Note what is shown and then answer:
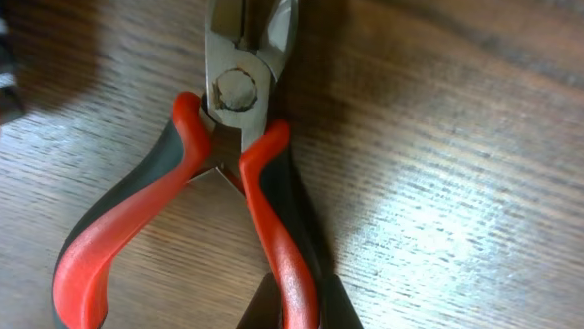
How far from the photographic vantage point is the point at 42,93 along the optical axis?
0.083 m

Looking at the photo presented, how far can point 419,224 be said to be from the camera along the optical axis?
84 millimetres

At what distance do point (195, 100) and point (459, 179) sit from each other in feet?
0.211

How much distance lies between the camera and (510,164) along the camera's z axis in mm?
72

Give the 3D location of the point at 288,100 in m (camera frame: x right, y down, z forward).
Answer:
(-0.001, -0.014, 0.073)

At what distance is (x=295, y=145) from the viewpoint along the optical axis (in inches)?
3.08

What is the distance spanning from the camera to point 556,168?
0.234 ft

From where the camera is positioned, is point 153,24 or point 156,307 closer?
point 153,24

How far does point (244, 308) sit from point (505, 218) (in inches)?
3.35

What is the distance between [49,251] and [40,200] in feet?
0.076

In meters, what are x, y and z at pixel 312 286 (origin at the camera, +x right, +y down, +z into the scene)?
(0.005, 0.031, 0.083)

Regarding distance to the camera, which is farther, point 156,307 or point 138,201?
point 156,307

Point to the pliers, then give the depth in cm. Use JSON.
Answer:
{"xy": [232, 91], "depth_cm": 6.9}

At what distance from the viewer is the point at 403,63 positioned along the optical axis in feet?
0.216

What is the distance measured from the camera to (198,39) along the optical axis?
0.070 m

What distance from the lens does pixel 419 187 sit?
0.079m

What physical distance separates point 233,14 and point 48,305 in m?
0.139
